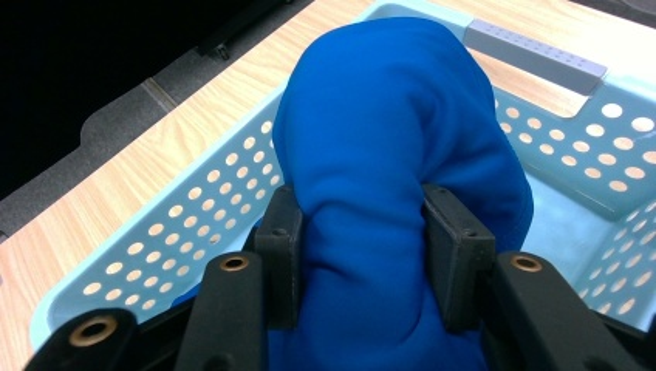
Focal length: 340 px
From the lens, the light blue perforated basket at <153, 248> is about 20.0 cm away.
